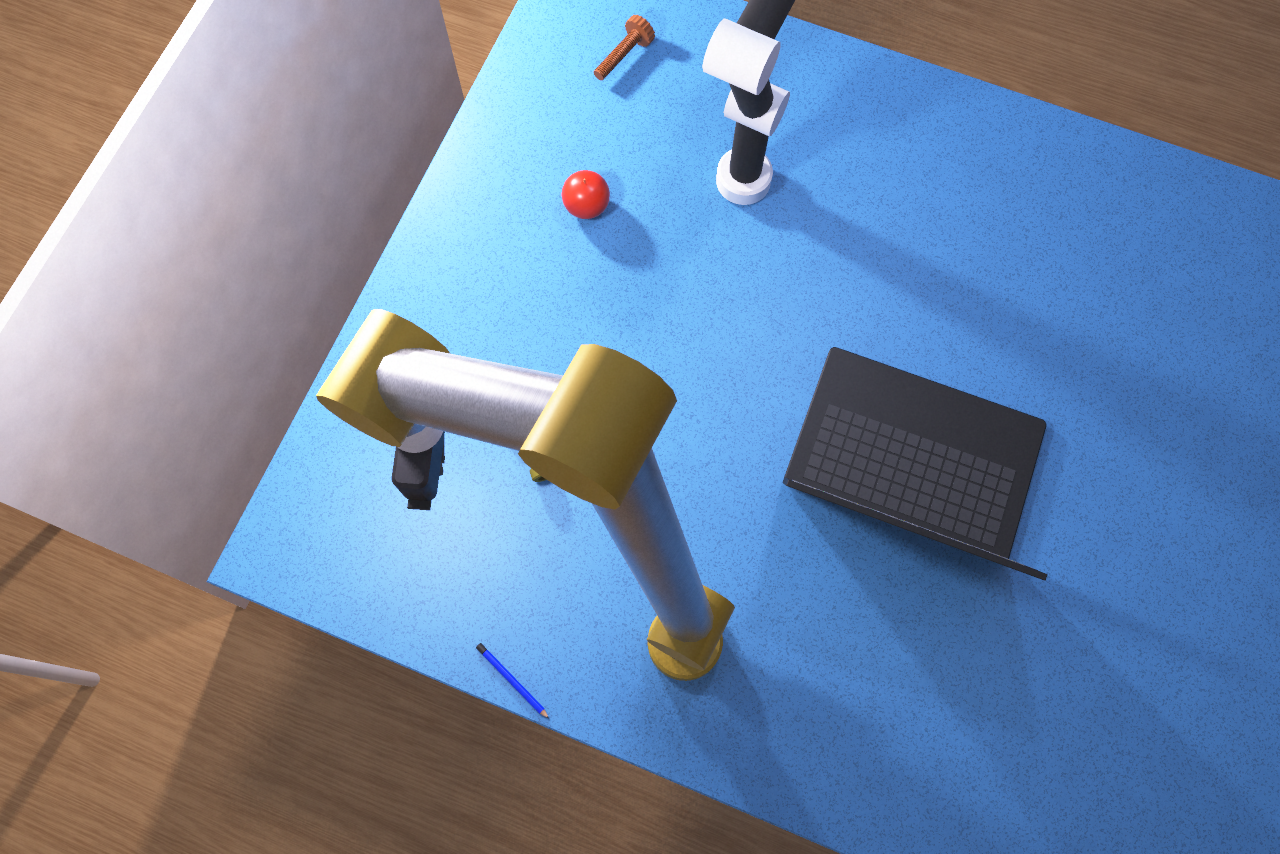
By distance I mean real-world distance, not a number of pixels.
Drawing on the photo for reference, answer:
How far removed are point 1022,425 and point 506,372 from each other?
38.19 inches

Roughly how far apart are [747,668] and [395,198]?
1283 millimetres

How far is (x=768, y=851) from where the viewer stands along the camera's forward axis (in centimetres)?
209.6

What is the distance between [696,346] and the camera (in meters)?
1.524

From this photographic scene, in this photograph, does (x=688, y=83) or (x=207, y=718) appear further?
(x=207, y=718)

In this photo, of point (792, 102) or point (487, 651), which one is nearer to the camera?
point (487, 651)

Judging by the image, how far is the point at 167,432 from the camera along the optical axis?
1.699 meters

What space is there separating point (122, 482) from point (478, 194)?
68.8 cm

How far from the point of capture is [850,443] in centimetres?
146.6

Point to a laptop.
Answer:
(918, 456)

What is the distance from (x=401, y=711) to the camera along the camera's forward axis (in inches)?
85.70

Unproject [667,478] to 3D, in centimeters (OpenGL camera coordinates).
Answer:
(3.7, -6.9, -146.4)

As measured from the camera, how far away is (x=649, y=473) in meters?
0.731

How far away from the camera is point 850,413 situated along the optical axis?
147.9cm

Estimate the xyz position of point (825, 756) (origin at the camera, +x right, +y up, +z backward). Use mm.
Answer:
(231, -411, -1353)

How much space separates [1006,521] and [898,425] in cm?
18.8

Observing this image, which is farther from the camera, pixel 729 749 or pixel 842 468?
pixel 842 468

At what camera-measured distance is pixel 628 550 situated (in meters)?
0.856

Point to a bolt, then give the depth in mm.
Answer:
(634, 37), 1648 mm
